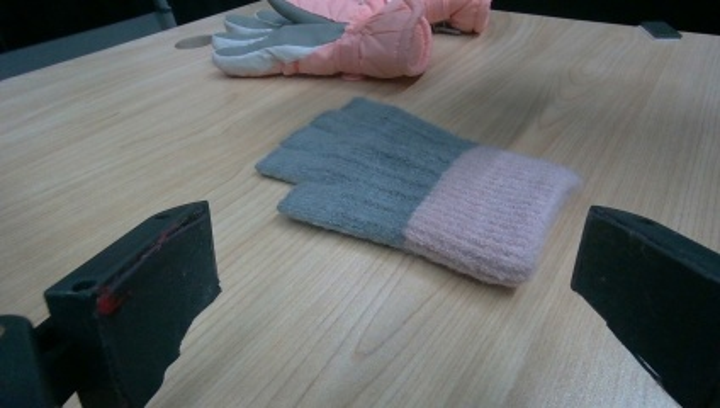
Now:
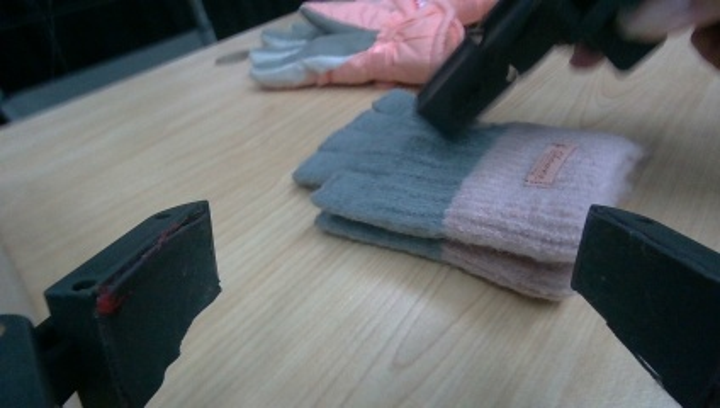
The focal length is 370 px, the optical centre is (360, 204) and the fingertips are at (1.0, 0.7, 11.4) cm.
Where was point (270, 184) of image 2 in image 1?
[232, 173]
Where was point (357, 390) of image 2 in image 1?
[319, 379]
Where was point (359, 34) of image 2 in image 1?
[327, 25]
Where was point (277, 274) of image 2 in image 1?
[238, 264]
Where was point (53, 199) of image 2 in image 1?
out of view
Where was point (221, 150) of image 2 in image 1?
[181, 136]
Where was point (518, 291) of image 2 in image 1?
[477, 278]
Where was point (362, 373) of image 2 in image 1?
[324, 361]
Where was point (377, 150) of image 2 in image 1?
[341, 154]
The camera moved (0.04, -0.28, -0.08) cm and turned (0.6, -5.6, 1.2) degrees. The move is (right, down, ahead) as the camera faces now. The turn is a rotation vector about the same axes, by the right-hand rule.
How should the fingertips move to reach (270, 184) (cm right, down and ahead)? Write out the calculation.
Match in image 1: (232, 173)
Lens distortion: small
Corrected for the turn = (232, 173) rotated by (-0.6, 5.6, -1.2) degrees = (271, 180)
Shift in y = 180 - 184 = -4 px, too small to triangulate
Depth: about 22.9 cm
Right of the camera = (x - centre x) * depth / focal length = (270 - 360) * 22.9 / 370 = -5.6 cm
Down from the camera = (y - centre y) * depth / focal length = (184 - 204) * 22.9 / 370 = -1.2 cm
From the fingertips = (right, down, depth) - fingertips = (-5.6, -1.2, 22.9) - (1.0, 0.7, 11.4) = (-6.6, -1.9, 11.5) cm
Is that point where the fingertips would close? no
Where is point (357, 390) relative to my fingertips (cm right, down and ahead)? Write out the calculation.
Match in image 1: (319, 379)
Lens distortion: small
Corrected for the turn = (319, 379) rotated by (-0.6, 5.6, -1.2) degrees = (359, 383)
Shift in y = 383 - 390 = -7 px, too small to triangulate
Depth: about 12.6 cm
Right of the camera = (x - centre x) * depth / focal length = (357 - 360) * 12.6 / 370 = -0.1 cm
Down from the camera = (y - centre y) * depth / focal length = (390 - 204) * 12.6 / 370 = 6.3 cm
From the fingertips = (right, down, depth) - fingertips = (-0.1, 6.3, 12.6) - (1.0, 0.7, 11.4) = (-1.1, 5.6, 1.2) cm
Is that point where the fingertips would close? no
